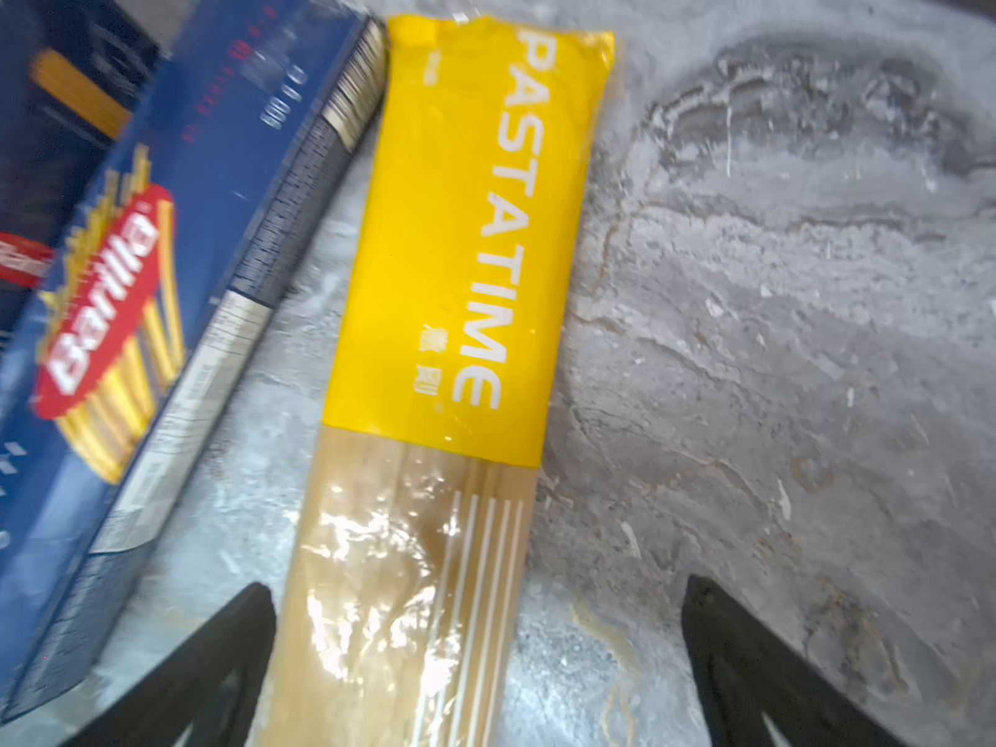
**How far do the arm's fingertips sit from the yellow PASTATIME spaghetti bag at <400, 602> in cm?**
5.7 cm

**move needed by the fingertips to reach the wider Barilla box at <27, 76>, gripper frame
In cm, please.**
left: 15.1 cm, up: 10.7 cm, forward: 10.0 cm

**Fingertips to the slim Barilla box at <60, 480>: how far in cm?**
14.9 cm

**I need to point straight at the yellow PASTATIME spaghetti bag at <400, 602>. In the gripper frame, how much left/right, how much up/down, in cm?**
left: 2.7 cm, down: 4.0 cm

